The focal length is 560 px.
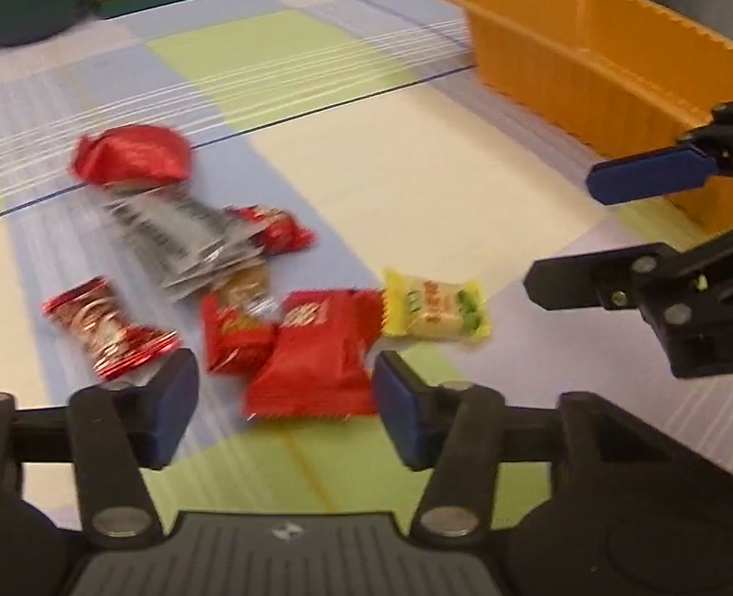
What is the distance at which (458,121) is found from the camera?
13.79 inches

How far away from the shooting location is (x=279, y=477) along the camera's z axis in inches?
7.27

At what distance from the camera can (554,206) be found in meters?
0.298

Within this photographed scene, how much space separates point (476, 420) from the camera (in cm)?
9.2

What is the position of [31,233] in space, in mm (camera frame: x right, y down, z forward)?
(-169, -30, 247)

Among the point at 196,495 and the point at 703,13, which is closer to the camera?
the point at 196,495

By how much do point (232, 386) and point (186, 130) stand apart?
0.184m

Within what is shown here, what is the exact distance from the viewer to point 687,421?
0.684 feet

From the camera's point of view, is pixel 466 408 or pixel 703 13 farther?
pixel 703 13

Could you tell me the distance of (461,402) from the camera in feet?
0.329

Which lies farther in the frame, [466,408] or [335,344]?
[335,344]

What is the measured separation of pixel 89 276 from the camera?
0.233 m

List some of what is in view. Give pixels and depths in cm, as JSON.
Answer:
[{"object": "larger red bag", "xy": [133, 156], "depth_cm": 25.4}]

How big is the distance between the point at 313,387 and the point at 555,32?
1.315ft

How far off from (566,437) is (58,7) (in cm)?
52.2

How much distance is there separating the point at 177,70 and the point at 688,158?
13.43 inches

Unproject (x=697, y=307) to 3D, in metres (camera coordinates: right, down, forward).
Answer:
(0.084, 0.005, 0.124)

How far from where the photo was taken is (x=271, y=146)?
1.028 feet
